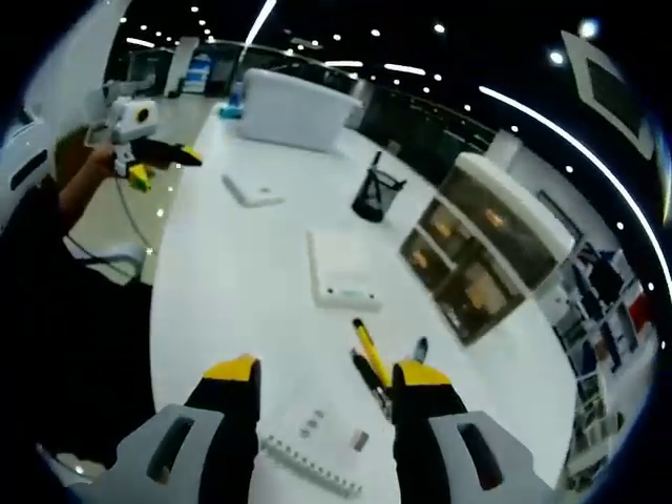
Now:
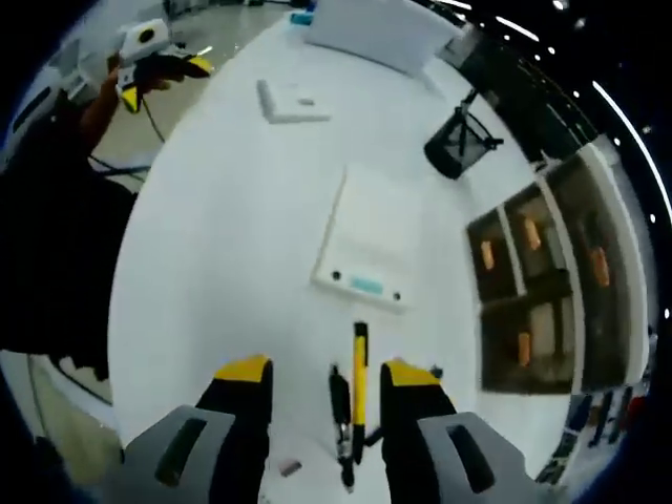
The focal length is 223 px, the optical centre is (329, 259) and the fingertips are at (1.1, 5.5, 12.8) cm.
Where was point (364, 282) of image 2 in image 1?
[349, 292]
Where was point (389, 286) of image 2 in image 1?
[364, 291]
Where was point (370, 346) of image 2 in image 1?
[369, 333]
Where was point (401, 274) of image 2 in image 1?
[369, 284]
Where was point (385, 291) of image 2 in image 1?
[364, 294]
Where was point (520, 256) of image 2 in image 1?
[441, 246]
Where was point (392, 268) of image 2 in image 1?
[362, 281]
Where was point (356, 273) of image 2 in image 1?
[342, 288]
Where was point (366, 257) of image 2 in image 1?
[345, 277]
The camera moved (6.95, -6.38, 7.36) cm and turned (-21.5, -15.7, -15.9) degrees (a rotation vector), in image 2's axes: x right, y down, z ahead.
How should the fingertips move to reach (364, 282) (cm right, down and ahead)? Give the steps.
In image 1: (349, 292)
Lens distortion: small
Corrected for the turn = (349, 292) rotated by (21.5, 15.7, 15.9) degrees = (416, 221)
Disparity in y = 221 - 282 = -61 px
Pixels from centre = 221 - 259 = -38 px
Depth = (focal length * move down - pixels from centre * move ahead) / disparity = (223 * (-6.38) - (-38) * 7.36) / (-61) = (-1422.74 - (-279.68)) / (-61) = -1143.06 / (-61) = 18.7 cm
Right of the camera = (x - centre x) * depth / focal length = (364 - 329) * 18.7 / 223 = 2.9 cm
Down from the camera = (y - centre y) * depth / focal length = (282 - 259) * 18.7 / 223 = 1.9 cm
From the fingertips = (right, down, depth) - fingertips = (2.9, 1.9, 18.7) - (1.1, 5.5, 12.8) = (1.8, -3.6, 5.9) cm
Would closing now pinch that exact spot? no
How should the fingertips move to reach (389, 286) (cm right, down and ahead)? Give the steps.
In image 1: (364, 291)
Lens distortion: small
Corrected for the turn = (364, 291) rotated by (21.5, 15.7, 15.9) degrees = (433, 224)
Disparity in y = 224 - 286 = -62 px
Pixels from centre = 224 - 259 = -35 px
Depth = (focal length * move down - pixels from centre * move ahead) / disparity = (223 * (-6.38) - (-35) * 7.36) / (-62) = (-1422.74 - (-257.6)) / (-62) = -1165.14 / (-62) = 18.8 cm
Right of the camera = (x - centre x) * depth / focal length = (389 - 329) * 18.8 / 223 = 5.1 cm
Down from the camera = (y - centre y) * depth / focal length = (286 - 259) * 18.8 / 223 = 2.3 cm
From the fingertips = (right, down, depth) - fingertips = (5.1, 2.3, 18.8) - (1.1, 5.5, 12.8) = (4.0, -3.2, 6.0) cm
Would closing now pinch that exact spot? no
